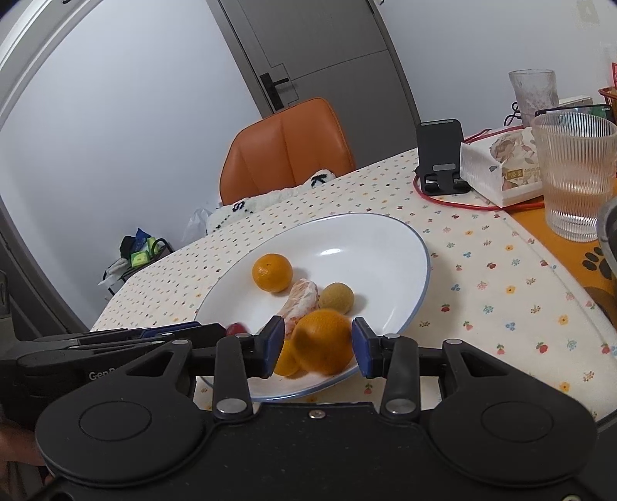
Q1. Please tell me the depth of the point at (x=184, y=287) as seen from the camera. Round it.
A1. 16 inches

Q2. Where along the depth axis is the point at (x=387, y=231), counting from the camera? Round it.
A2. 10 inches

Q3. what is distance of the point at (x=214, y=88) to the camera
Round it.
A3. 55 inches

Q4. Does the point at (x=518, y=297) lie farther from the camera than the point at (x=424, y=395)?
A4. yes

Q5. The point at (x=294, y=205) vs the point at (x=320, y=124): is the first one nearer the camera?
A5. yes

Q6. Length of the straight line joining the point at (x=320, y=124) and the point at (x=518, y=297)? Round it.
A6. 26 inches

